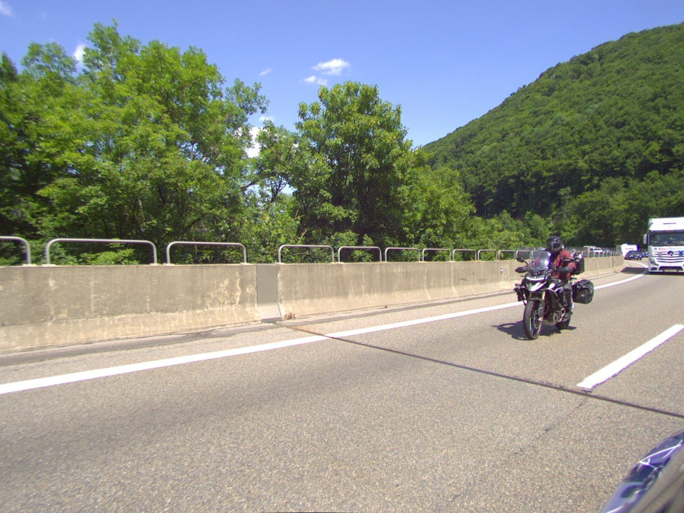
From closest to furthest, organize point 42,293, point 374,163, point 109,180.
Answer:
1. point 42,293
2. point 109,180
3. point 374,163

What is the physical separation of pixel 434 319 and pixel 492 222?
77.3ft

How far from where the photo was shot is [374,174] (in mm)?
19470

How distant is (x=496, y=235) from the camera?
3177cm

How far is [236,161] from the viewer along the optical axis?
57.5 feet

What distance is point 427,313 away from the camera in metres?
10.3

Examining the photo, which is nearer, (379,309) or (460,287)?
(379,309)

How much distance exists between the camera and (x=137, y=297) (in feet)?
22.9

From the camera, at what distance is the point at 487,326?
8.73 m

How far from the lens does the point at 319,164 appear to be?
16431 millimetres

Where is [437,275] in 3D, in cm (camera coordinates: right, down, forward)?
(303, 59, 1372)

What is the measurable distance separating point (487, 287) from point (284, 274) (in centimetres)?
936

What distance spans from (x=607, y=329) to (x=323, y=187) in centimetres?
1336

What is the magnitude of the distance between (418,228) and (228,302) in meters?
16.2

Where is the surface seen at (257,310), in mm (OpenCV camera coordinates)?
(-1730, 1059, 8601)

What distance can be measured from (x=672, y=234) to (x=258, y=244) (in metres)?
32.9

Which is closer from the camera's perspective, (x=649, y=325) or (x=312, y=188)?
(x=649, y=325)

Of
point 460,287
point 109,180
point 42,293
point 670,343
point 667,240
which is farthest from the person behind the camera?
point 667,240

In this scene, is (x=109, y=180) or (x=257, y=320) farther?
(x=109, y=180)

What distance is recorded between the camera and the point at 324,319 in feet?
30.0

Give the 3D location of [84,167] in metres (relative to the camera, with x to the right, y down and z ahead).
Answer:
(-7.52, -2.48, 11.84)

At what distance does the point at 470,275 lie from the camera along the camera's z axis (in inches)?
602

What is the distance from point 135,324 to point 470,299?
10104 mm
